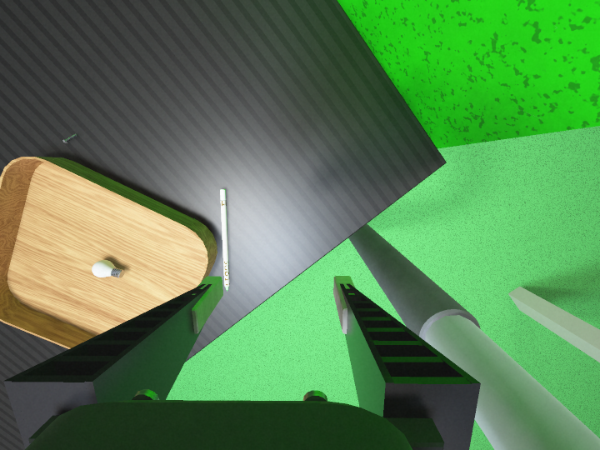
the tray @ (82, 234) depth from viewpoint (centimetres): 34.4
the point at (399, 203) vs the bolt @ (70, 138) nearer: bolt @ (70, 138)
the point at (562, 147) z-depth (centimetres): 98.5
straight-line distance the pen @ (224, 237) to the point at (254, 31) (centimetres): 25.7
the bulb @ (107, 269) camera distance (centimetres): 33.6
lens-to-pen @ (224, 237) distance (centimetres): 33.9
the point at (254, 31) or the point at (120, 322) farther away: point at (120, 322)
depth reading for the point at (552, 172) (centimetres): 100.8
